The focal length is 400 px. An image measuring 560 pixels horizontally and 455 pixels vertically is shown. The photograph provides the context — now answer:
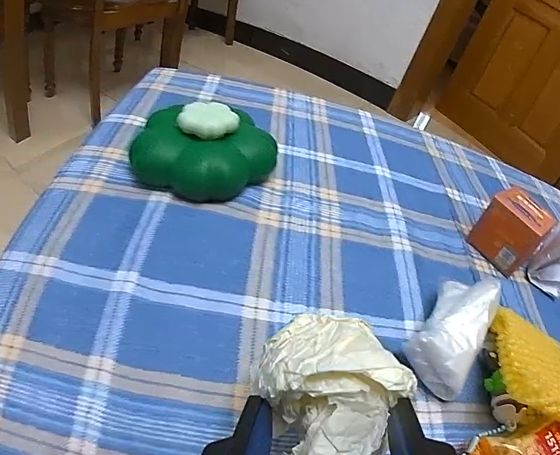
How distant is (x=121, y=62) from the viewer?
1.611 m

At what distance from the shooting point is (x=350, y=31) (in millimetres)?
1786

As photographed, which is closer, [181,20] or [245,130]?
[245,130]

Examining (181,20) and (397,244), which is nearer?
(397,244)

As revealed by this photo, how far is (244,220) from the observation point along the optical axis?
23.6 centimetres

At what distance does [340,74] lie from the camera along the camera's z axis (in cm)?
192.0

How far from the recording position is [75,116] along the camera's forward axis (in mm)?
1310

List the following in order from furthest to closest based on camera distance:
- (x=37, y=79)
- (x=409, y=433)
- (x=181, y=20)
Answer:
(x=37, y=79)
(x=181, y=20)
(x=409, y=433)

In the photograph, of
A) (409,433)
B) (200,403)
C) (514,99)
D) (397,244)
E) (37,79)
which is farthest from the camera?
(514,99)

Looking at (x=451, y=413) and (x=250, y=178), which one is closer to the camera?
(x=451, y=413)

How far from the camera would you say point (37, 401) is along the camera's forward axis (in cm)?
13.4

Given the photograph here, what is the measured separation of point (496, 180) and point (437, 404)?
0.284 meters

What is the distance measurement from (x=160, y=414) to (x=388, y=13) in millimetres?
1909

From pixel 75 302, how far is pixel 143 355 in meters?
0.045

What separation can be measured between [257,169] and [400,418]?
188 mm

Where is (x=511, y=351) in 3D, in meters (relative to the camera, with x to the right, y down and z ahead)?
(0.110, 0.056, 0.162)

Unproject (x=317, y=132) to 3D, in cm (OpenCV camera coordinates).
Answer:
(3.0, -8.2, 34.0)

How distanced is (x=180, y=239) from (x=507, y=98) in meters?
2.055

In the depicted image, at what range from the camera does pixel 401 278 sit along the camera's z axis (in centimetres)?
23.0

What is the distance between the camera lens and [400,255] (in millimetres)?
245

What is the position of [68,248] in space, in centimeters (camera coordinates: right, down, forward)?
(-11.3, 0.6, 19.5)

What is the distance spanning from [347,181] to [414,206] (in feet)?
0.175

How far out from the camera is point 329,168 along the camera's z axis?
11.84 inches
